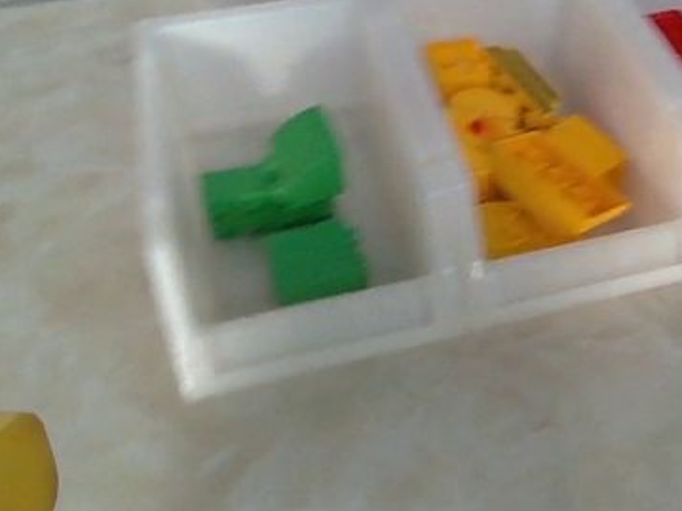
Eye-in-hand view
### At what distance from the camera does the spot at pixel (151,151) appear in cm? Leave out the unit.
32.5

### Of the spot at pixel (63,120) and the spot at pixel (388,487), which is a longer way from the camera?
spot at pixel (63,120)

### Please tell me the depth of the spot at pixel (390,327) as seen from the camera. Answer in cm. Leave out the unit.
31.9

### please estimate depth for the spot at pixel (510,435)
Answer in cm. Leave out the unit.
32.8

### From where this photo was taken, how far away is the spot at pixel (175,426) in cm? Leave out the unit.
34.0

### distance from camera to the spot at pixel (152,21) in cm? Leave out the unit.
37.1

